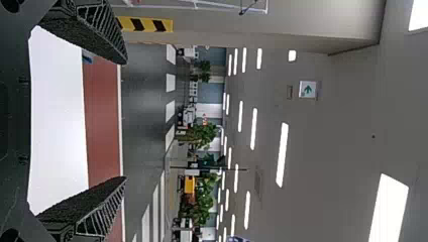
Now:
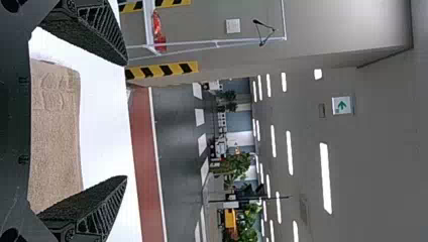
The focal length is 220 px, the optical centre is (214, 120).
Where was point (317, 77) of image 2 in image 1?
[291, 58]
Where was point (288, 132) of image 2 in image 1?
[255, 109]
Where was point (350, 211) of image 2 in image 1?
[297, 186]
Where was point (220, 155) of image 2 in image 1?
[187, 124]
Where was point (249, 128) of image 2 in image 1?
[219, 101]
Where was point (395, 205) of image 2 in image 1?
[334, 183]
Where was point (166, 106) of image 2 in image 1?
[135, 66]
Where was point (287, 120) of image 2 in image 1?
[256, 97]
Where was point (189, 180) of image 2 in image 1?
[152, 145]
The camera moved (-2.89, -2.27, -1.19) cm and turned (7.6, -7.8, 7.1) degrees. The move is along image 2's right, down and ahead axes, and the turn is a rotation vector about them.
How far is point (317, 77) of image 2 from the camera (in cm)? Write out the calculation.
In image 1: (291, 58)
Lens distortion: small
With the camera's turn undone = (291, 58) rotated by (-7.6, 7.8, -7.1) degrees = (316, 75)
Shift in y = 75 - 77 = -2 px, too small to triangulate
Depth by eye ≈ 386.4 cm
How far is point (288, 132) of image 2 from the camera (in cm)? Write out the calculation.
In image 1: (255, 109)
Lens distortion: small
With the camera's turn undone = (255, 109) rotated by (-7.6, 7.8, -7.1) degrees = (287, 131)
Shift in x = 287 - 288 = -1 px, too small to triangulate
Depth by eye ≈ 632.9 cm
